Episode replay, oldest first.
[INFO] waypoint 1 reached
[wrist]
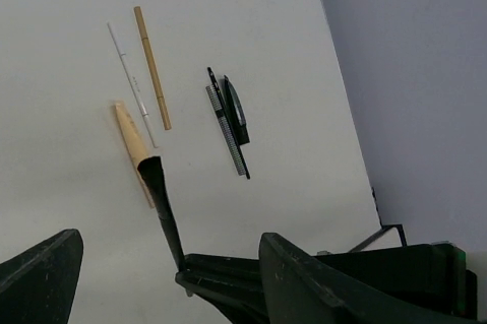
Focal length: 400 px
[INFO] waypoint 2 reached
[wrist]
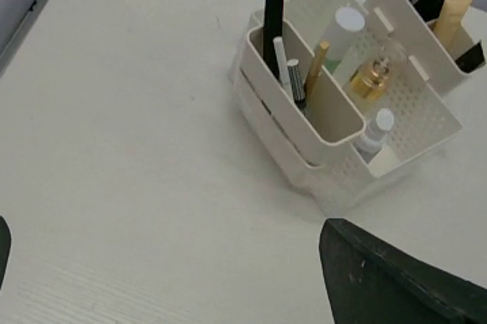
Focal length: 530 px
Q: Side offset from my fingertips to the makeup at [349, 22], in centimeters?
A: 15.9 to the right
